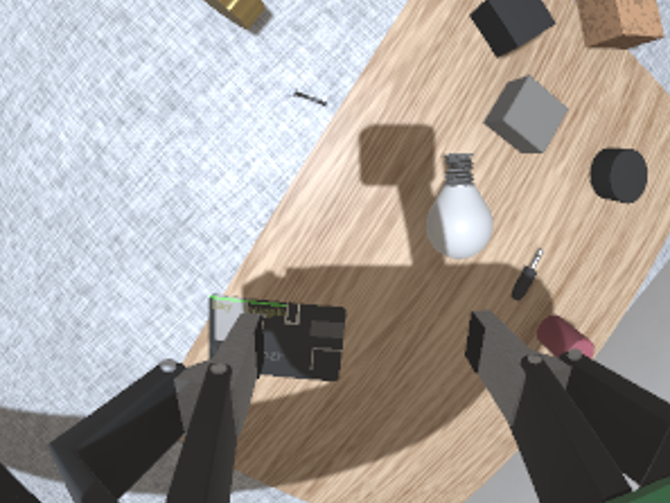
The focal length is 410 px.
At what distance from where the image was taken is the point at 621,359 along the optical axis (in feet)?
1.868

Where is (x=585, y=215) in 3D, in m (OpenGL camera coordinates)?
(0.167, 0.018, -0.239)

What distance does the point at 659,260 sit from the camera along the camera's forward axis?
25.0 centimetres

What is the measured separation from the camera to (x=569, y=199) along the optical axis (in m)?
0.236

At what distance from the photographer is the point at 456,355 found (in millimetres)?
261

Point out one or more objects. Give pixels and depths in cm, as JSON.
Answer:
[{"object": "card", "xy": [289, 334], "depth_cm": 25.4}, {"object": "plug", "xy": [526, 278], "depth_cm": 23.9}, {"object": "cylinder", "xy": [562, 337], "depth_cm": 22.8}, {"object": "cube", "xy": [526, 116], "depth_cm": 19.3}, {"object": "bulb", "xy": [459, 213], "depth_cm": 20.2}]

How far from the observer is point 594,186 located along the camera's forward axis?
0.754ft

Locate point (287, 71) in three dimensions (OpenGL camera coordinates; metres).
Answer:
(-0.027, 0.102, -0.215)

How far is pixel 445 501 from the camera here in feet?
0.981

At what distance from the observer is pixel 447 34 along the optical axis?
210 millimetres

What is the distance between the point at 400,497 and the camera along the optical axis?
0.969 ft

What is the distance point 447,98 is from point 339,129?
2.62 inches
